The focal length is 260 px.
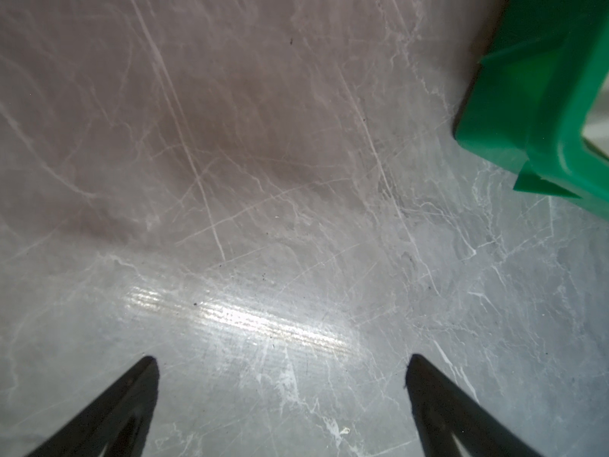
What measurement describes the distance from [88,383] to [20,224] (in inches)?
3.36

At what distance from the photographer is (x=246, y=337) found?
0.501 ft

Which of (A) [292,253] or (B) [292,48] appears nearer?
(B) [292,48]

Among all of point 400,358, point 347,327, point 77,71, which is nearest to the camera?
point 77,71

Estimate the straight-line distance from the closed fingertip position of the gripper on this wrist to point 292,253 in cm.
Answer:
6.3

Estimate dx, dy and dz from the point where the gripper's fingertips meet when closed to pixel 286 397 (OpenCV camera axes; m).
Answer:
(-0.005, 0.057, 0.076)

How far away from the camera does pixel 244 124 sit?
0.404 feet

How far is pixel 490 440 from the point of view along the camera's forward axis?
66mm

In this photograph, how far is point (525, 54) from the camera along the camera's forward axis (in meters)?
0.12

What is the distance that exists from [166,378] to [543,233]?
27.2cm

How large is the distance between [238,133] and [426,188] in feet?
0.38

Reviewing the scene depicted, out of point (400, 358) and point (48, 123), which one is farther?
point (400, 358)

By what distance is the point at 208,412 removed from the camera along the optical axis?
6.20 inches

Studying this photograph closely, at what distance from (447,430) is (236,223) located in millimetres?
113

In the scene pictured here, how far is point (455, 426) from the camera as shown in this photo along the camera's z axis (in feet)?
0.25

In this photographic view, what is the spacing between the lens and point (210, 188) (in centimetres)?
12.5

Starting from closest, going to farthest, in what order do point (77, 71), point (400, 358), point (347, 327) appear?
point (77, 71) < point (347, 327) < point (400, 358)

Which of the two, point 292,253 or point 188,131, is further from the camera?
point 292,253

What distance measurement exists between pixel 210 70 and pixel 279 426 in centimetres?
20.7

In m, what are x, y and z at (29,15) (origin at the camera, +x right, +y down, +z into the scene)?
(-0.107, -0.078, 0.090)

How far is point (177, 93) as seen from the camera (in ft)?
0.36

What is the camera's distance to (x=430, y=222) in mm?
170

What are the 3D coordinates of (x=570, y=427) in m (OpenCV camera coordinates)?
(0.267, 0.188, 0.284)

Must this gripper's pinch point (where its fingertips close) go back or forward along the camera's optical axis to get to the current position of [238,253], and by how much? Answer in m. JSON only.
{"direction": "forward", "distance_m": 0.042}

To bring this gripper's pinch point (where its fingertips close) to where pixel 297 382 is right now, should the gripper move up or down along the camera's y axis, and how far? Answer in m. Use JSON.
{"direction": "down", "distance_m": 0.047}

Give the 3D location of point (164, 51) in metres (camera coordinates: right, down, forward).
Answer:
(-0.061, -0.072, 0.106)

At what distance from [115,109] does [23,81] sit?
0.03 m
